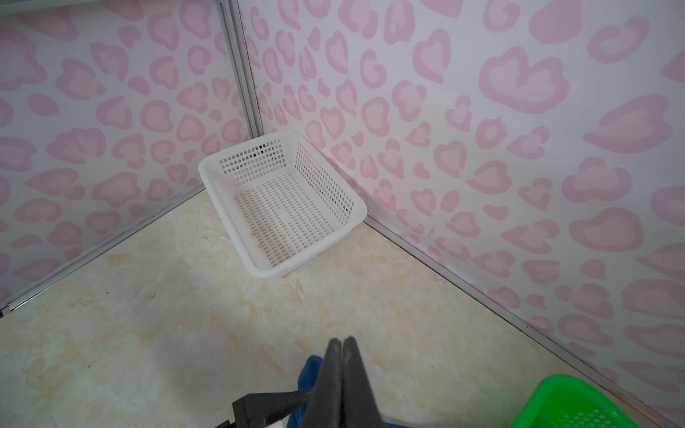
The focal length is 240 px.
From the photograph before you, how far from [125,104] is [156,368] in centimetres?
48.9

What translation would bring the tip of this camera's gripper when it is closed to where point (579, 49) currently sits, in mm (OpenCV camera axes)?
(263, -220, 168)

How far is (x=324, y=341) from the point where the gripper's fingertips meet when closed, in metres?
0.397

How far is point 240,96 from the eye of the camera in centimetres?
67.4

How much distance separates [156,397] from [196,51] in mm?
648

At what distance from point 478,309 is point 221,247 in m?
0.578

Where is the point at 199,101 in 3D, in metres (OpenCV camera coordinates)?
(-0.357, -0.268, 0.607)

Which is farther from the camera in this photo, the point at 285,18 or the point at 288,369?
the point at 285,18

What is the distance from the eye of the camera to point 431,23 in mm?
334

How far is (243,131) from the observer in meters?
0.749

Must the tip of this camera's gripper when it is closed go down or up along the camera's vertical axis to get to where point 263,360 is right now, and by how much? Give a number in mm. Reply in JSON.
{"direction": "down", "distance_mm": 193}

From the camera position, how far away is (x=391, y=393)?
16.12 inches

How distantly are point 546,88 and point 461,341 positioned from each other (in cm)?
41.3

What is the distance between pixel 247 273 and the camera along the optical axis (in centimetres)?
52.1

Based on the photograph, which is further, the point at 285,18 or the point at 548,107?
the point at 285,18

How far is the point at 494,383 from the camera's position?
42.7 centimetres

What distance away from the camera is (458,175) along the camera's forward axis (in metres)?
0.429

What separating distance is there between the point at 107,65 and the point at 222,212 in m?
0.331

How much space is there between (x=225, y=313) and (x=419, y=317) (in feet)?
1.267

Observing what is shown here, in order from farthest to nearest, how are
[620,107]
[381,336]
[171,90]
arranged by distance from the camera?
1. [171,90]
2. [381,336]
3. [620,107]

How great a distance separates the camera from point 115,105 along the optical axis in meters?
0.489

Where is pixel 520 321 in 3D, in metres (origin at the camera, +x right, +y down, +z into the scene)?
(0.383, 0.212, 0.509)

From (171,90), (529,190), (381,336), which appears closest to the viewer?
(529,190)

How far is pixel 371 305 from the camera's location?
1.625ft

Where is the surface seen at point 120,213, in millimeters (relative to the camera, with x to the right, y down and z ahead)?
(-547, -3, 594)

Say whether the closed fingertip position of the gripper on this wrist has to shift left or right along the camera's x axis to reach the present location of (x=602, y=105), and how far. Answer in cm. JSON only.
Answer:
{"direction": "right", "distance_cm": 30.0}

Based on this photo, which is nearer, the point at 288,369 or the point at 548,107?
the point at 548,107
